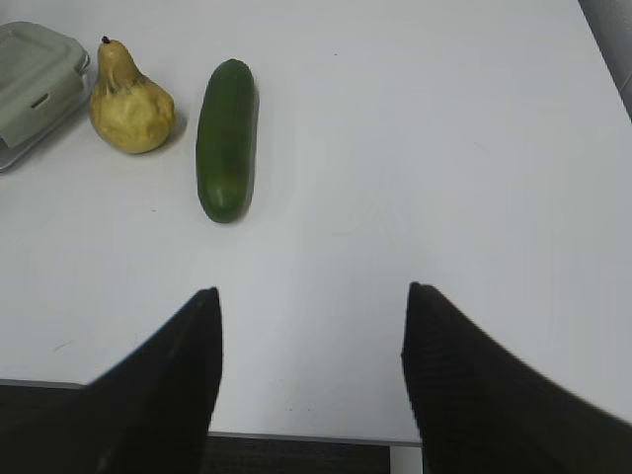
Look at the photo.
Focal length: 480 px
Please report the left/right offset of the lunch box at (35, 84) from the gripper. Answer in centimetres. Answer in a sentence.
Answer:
The arm's lateral step to align the jaws with the lunch box at (35, 84) is 22.1 centimetres to the left.
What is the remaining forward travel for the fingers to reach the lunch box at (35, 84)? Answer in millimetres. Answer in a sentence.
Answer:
Measured along the approach axis, the fingertips are short of the lunch box at (35, 84) by 314 millimetres.
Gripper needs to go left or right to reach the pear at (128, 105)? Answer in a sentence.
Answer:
The side of the gripper that the pear at (128, 105) is on is the left.
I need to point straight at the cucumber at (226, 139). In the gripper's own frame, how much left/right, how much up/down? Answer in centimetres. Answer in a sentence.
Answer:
In the tool frame, pointing the fingers straight at the cucumber at (226, 139) calls for a shift of 6.5 centimetres to the left and 3.0 centimetres down.
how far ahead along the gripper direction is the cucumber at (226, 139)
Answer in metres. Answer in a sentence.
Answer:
Measured along the approach axis, the fingertips are short of the cucumber at (226, 139) by 0.283 metres.
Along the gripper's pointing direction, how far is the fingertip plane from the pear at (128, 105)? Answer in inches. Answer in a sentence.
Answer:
The forward distance from the fingertips along the approach axis to the pear at (128, 105) is 11.6 inches.
